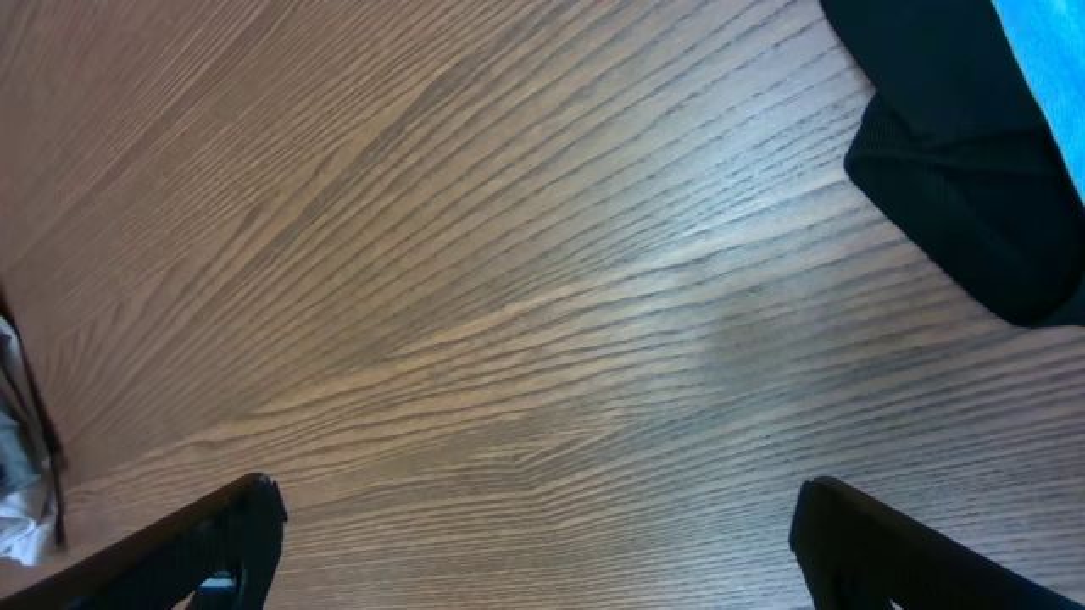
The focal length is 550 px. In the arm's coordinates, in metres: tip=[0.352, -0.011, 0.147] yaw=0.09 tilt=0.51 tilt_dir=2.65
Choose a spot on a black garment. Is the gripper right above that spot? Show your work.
Black garment: pixel (951, 161)
Spot straight below the gripper: (694, 333)
Offset right in the picture ≈ 0.081 m
Offset up in the picture ≈ 0.068 m
Picture right, in the arm's axes = (cos(yaw), sin(yaw)) = (cos(0.09), sin(0.09)) = (0.996, 0.090)
Picture up, in the arm's axes = (-sin(yaw), cos(yaw)) = (-0.090, 0.996)
Move = offset right × picture right + offset up × picture up = 0.081 × (0.996, 0.090) + 0.068 × (-0.090, 0.996) = (0.075, 0.075) m
Target = tip + move = (0.352, -0.011) + (0.075, 0.075) = (0.427, 0.064) m
Length of the move = √(0.075² + 0.075²) = 0.106 m
Lined up (within 0.02 m)? 0.106 ≥ 0.02, so no
